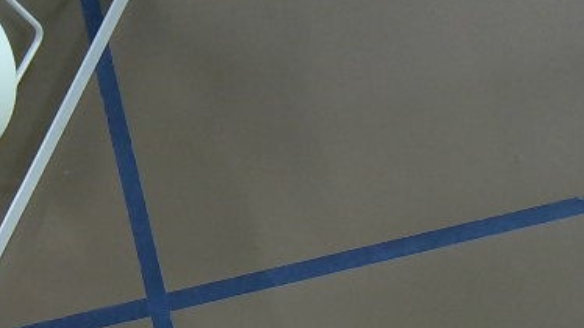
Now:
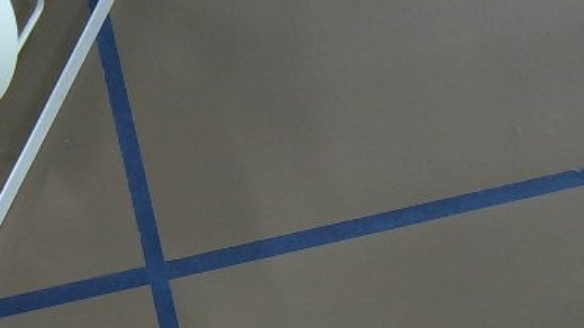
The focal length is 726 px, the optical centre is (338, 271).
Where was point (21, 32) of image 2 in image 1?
[19, 65]
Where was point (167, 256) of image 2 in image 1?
[168, 288]
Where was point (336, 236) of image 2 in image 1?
[338, 266]
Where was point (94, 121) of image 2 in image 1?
[94, 151]
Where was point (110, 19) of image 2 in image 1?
[109, 49]
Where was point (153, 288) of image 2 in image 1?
[154, 319]
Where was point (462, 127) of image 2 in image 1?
[465, 155]
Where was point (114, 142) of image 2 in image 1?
[114, 173]
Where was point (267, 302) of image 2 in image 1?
out of view
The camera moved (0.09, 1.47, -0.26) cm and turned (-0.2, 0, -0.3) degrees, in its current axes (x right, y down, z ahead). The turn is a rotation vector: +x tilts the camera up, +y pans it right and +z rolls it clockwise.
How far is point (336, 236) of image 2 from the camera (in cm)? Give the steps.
Same point in image 1: (338, 266)
Lens distortion: small
With the camera's turn undone = (338, 266) rotated by (0.2, 0, 0.3) degrees = (338, 263)
Disparity in y = 263 - 236 = 27 px
Pixels from centre = 263 - 271 = -8 px
Depth = (focal length · move down - pixels from centre · move ahead) / disparity = (726 · 1.47 - (-8) · (-0.26)) / 27 = (1067.22 - 2.08) / 27 = 1065.14 / 27 = 39.4 cm
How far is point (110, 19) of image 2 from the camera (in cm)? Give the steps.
Same point in image 1: (109, 49)
Lens distortion: small
With the camera's turn undone = (109, 49) rotated by (0.2, 0, 0.3) degrees = (110, 45)
Disparity in y = 45 - 19 = 26 px
Pixels from centre = 45 - 271 = -226 px
Depth = (focal length · move down - pixels from centre · move ahead) / disparity = (726 · 1.47 - (-226) · (-0.26)) / 26 = (1067.22 - 58.76) / 26 = 1008.46 / 26 = 38.8 cm
